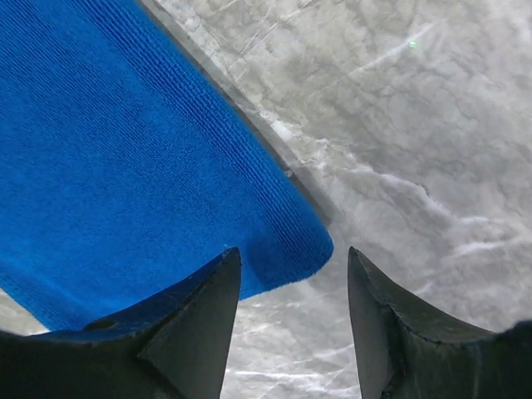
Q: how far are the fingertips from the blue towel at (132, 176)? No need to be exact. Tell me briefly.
Something like 3 in.
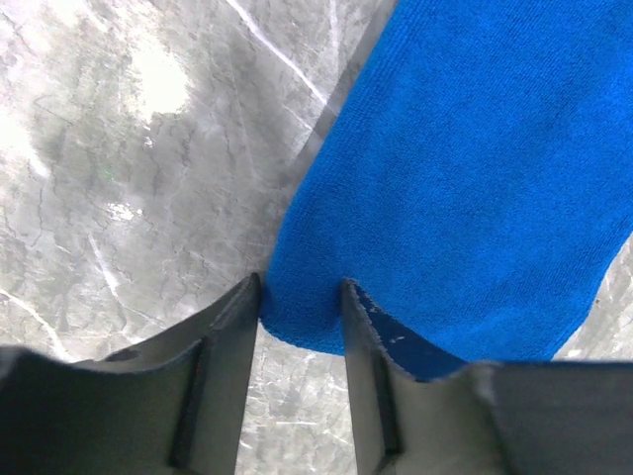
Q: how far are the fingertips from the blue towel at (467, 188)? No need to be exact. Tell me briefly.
Something like 3 in.
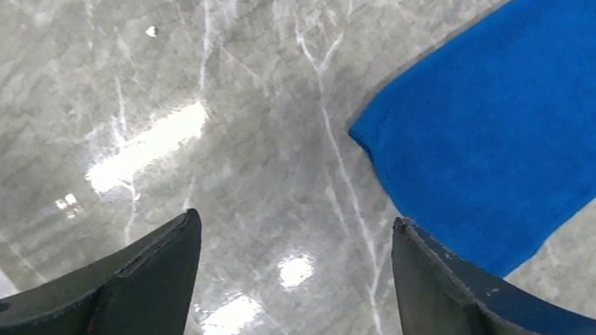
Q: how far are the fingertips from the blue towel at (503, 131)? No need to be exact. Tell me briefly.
Something like 8 in.
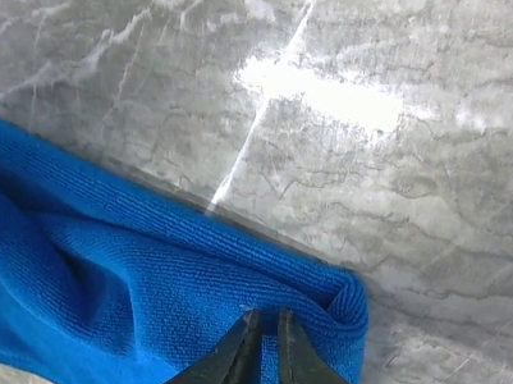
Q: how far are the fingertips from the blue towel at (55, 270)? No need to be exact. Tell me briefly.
Something like 4 in.
